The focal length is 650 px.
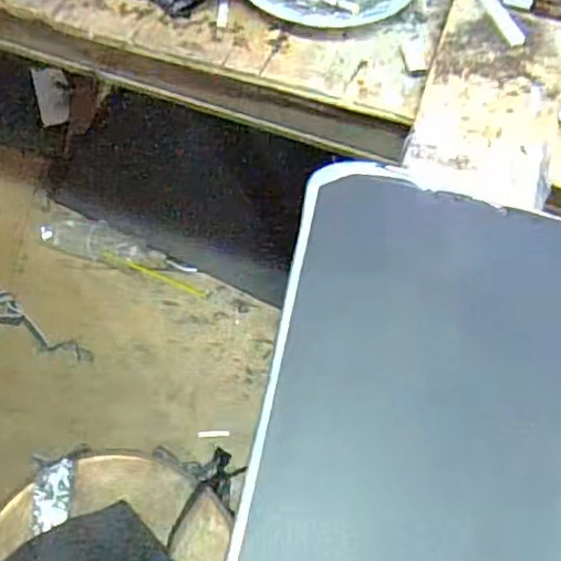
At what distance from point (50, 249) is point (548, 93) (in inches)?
43.65

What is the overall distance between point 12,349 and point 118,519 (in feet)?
2.10

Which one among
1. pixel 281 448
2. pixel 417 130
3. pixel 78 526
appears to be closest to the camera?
pixel 281 448

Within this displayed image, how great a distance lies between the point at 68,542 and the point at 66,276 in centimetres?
71.1

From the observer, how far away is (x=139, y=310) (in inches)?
54.66

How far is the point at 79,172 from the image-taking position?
150.9 cm

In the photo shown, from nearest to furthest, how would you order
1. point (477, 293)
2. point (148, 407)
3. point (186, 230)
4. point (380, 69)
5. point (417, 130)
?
point (477, 293), point (417, 130), point (380, 69), point (148, 407), point (186, 230)

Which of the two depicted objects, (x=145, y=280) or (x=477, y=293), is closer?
(x=477, y=293)

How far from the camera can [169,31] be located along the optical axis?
0.66 m

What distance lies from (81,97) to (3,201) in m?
0.31

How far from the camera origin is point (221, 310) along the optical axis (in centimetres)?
137.5

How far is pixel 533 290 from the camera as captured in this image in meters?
0.48

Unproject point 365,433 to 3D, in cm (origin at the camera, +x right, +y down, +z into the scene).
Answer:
(5.6, 10.0, 43.3)

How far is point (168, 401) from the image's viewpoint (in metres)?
1.31

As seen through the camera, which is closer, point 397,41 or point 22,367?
point 397,41

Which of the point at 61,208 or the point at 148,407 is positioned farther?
the point at 61,208

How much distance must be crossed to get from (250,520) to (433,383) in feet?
0.49

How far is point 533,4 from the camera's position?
649 mm

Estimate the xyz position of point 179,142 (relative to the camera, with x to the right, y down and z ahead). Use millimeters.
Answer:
(-230, -316, 1485)

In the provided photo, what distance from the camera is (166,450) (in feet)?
4.09

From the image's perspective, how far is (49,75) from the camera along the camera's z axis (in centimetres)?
159.8

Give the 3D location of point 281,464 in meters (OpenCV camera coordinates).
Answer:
(0.001, 0.118, 0.423)

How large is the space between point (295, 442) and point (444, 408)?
0.337 feet
